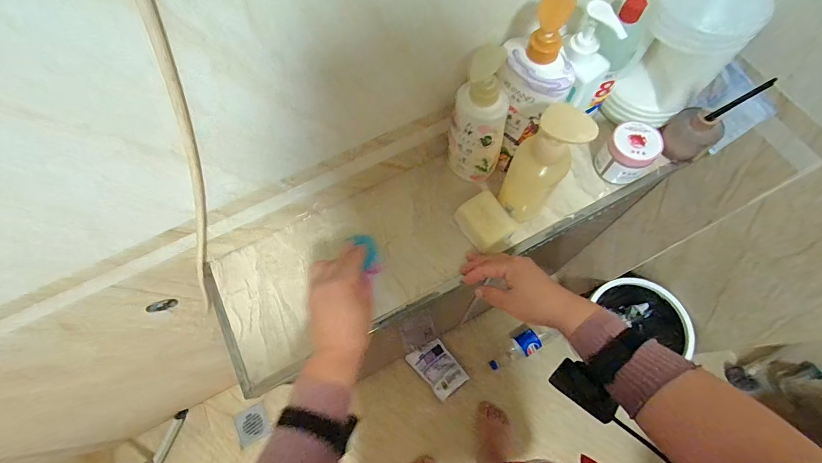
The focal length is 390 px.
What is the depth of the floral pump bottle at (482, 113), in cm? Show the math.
Opposite edges: (493, 44), (467, 180)
True span ≈ 18.3 cm
Apparent span = √((493 − 467)² + (180 − 44)²) = 138 px
Depth = focal length × true span ÷ apparent span = 390 × 18.3 ÷ 138 = 51.7 cm
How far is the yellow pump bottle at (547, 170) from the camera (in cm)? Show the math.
Opposite edges: (581, 110), (506, 211)
True span ≈ 15.2 cm
Apparent span = √((581 − 506)² + (211 − 110)²) = 126 px
Depth = focal length × true span ÷ apparent span = 390 × 15.2 ÷ 126 = 47.0 cm
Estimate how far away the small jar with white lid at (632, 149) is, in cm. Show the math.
Opposite edges: (649, 125), (608, 183)
True span ≈ 10.5 cm
Apparent span = √((649 − 608)² + (183 − 125)²) = 71 px
Depth = focal length × true span ÷ apparent span = 390 × 10.5 ÷ 71 = 57.7 cm
